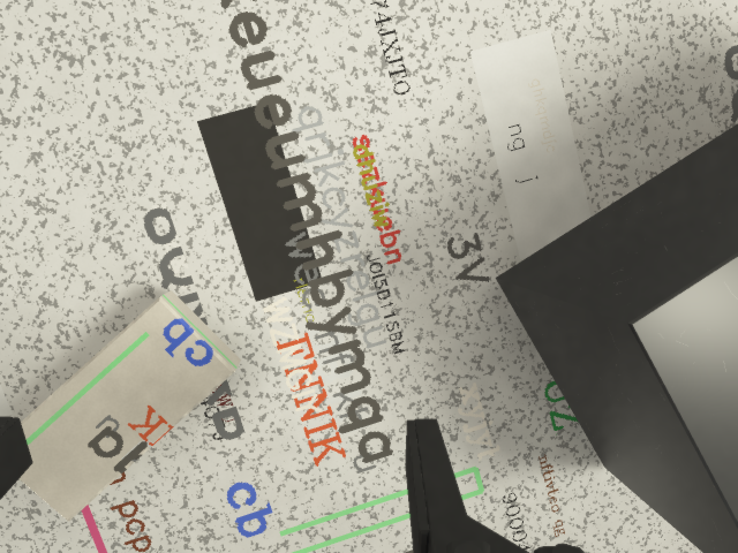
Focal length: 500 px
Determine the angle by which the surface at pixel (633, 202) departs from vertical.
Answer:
roughly 0°
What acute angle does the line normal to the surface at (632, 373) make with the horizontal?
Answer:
roughly 0°
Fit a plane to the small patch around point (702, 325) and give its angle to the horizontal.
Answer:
roughly 0°
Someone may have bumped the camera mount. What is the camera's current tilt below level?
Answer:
roughly 81°
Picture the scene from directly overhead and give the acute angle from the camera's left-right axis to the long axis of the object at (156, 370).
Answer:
roughly 42°
